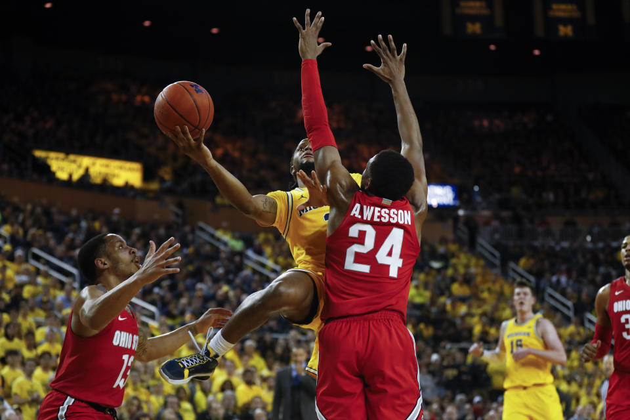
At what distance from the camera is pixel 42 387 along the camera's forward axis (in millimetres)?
9477

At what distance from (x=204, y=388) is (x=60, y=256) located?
15.7ft

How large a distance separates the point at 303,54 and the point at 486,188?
23189mm

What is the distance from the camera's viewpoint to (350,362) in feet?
13.8

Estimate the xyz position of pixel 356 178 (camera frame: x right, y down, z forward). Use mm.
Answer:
(290, -221, 5332)

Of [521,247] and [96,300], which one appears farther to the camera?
[521,247]

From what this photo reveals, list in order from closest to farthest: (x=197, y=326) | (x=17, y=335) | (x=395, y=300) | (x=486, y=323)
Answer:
(x=395, y=300) < (x=197, y=326) < (x=17, y=335) < (x=486, y=323)

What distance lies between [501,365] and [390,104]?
18768 millimetres

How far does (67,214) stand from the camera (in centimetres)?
1722

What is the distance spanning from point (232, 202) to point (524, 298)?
12.6 feet

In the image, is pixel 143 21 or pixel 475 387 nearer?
pixel 475 387

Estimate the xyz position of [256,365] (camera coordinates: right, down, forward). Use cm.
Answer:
(-95, 253, 1243)

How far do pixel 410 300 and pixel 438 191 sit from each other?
8.57 meters

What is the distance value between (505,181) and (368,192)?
78.1ft

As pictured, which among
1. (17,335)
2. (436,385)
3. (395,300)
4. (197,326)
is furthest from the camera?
(436,385)

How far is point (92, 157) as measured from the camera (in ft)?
69.8

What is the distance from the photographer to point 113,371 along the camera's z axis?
475 cm

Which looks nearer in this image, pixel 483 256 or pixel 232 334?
pixel 232 334

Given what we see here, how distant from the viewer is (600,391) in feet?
42.9

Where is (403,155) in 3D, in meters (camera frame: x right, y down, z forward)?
(0.55, -0.34, 4.76)

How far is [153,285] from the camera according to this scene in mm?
15258

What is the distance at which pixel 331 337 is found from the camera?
4266 mm

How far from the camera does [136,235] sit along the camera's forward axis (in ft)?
52.9
